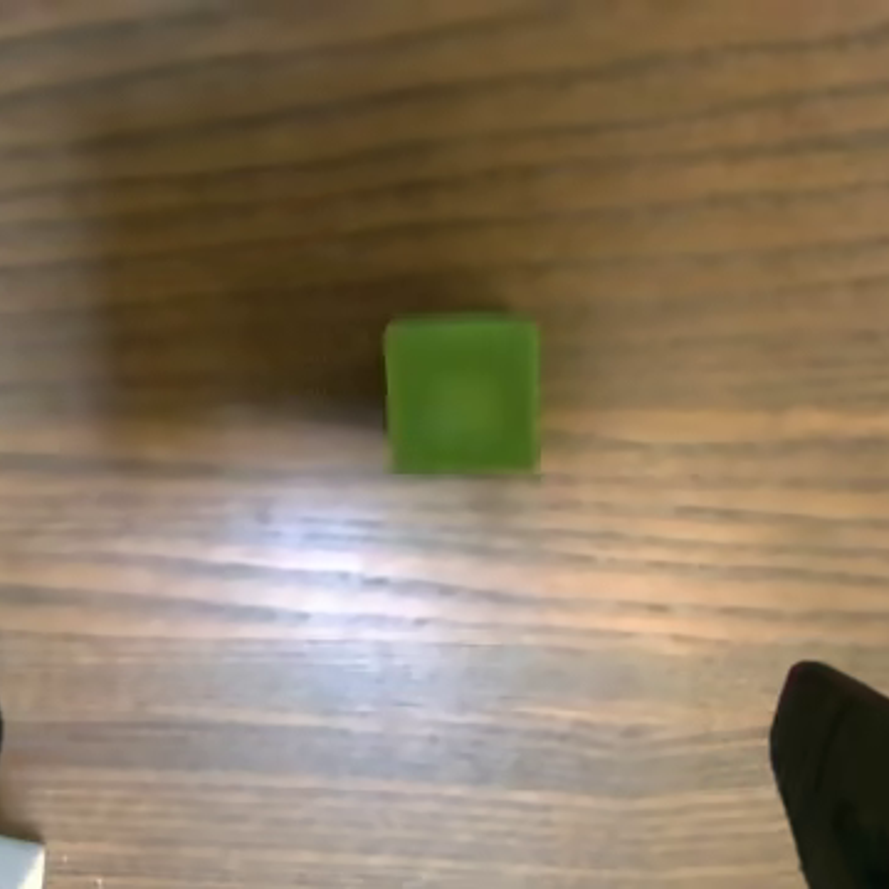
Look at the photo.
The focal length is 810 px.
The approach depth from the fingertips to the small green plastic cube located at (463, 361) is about 0.06 meters.
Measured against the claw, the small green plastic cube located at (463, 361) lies right.
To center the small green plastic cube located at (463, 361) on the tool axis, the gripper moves 0.01 meters right and 0.02 meters up.
